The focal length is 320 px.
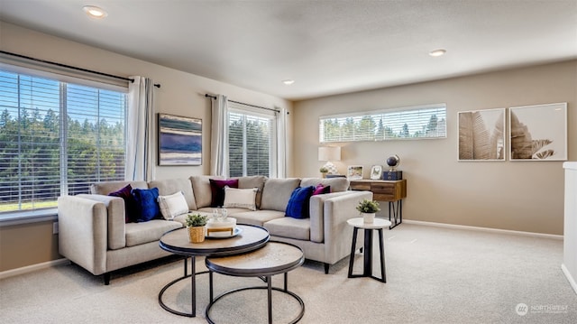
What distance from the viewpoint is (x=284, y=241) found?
333 cm

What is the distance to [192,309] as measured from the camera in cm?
222

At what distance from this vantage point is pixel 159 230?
3.15 meters

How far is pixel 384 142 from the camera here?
5773 mm

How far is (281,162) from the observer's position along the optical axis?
6.41 m

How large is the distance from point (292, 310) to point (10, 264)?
281 cm

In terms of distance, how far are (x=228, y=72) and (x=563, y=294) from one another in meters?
4.50

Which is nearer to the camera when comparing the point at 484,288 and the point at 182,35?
the point at 484,288

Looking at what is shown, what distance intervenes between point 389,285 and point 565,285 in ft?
4.98

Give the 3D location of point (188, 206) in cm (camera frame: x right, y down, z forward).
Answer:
(-129, 57, 409)

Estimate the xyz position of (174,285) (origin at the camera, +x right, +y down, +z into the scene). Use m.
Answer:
(-1.00, 1.08, 2.75)

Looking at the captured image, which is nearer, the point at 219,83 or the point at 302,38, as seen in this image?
the point at 302,38

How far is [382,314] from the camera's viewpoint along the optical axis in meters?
2.23

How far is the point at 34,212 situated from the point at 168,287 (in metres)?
1.73

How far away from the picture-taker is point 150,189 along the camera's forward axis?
12.1ft

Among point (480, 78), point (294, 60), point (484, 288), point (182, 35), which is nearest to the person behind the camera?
point (484, 288)

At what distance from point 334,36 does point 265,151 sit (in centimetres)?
326

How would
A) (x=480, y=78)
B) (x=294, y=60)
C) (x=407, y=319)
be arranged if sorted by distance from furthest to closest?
(x=480, y=78), (x=294, y=60), (x=407, y=319)

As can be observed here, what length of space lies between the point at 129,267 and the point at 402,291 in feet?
8.78

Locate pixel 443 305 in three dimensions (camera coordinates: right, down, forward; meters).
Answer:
(1.16, 1.08, 2.37)

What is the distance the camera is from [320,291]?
2.63 metres

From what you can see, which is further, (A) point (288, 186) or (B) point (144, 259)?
(A) point (288, 186)

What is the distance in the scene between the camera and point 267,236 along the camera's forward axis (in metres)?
2.54
